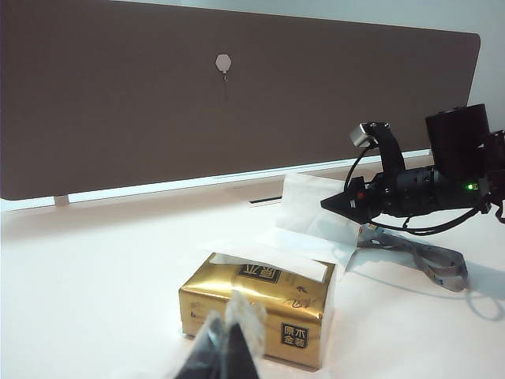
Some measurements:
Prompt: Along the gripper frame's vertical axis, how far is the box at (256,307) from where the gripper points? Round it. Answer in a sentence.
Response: In the gripper frame, the vertical correction needed to align with the box at (256,307) is 0.16 m down.

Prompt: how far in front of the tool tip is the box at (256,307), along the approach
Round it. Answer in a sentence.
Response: In the pointing direction, the distance still to close between the jaws and the box at (256,307) is 0.16 m.

